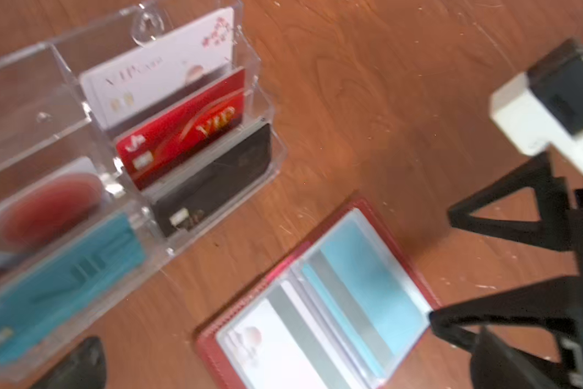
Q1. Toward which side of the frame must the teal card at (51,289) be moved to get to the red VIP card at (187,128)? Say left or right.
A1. right

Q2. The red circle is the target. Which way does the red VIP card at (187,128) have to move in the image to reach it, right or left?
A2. left

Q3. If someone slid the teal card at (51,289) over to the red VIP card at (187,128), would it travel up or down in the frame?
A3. up

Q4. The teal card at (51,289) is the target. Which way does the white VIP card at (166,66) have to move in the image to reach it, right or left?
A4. left

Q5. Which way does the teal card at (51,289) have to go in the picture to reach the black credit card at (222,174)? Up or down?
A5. up

